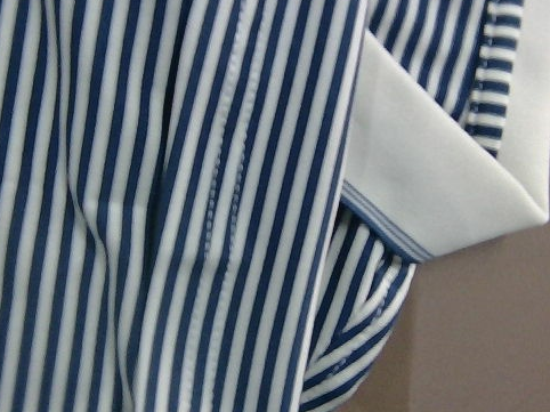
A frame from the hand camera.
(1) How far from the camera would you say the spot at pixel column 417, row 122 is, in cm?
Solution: 15
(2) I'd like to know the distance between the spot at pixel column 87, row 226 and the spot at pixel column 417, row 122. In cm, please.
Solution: 9
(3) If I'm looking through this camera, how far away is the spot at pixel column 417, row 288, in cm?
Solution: 16
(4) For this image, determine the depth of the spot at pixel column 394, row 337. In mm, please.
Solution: 164
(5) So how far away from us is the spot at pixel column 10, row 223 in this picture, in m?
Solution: 0.13
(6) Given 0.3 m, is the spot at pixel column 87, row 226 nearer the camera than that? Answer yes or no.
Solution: yes
